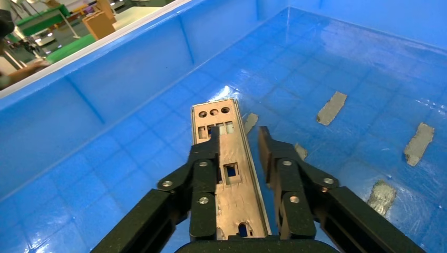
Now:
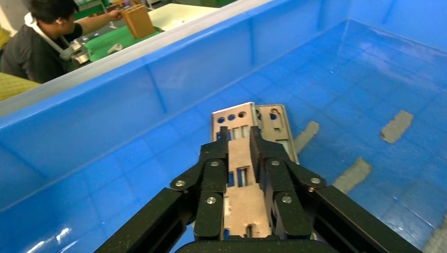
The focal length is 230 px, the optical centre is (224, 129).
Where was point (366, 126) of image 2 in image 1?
[303, 111]
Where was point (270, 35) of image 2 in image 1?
[205, 30]
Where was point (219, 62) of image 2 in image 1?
[153, 65]
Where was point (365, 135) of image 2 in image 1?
[302, 120]
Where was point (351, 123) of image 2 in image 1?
[289, 110]
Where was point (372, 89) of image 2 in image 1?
[309, 74]
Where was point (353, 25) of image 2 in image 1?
[294, 13]
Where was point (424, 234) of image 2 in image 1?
hidden
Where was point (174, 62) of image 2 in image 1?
[100, 69]
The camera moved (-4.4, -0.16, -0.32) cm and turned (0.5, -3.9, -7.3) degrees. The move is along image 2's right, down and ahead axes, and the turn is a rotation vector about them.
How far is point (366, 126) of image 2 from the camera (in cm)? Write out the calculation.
Match in image 1: (303, 111)
Lens distortion: small
Without the rotation = (303, 111) rotated by (-0.5, 3.9, 7.3) degrees = (322, 124)
Disparity in x = 322 − 366 = -44 px
Pixels from centre = 322 − 224 = 98 px
Depth = (focal length × move right − pixels from centre × move ahead) / disparity = (230 × (-4.4) − 98 × (-0.32)) / (-44) = (-1012 − (-31.36)) / (-44) = -980.64 / (-44) = 22.3 cm
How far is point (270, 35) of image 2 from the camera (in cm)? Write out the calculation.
Match in image 1: (205, 30)
Lens distortion: small
Without the rotation = (205, 30) rotated by (-0.5, 3.9, 7.3) degrees = (233, 32)
Disparity in x = 233 − 270 = -37 px
Pixels from centre = 233 − 224 = 9 px
Depth = (focal length × move right − pixels from centre × move ahead) / disparity = (230 × (-4.4) − 9 × (-0.32)) / (-37) = (-1012 − (-2.88)) / (-37) = -1009.12 / (-37) = 27.3 cm
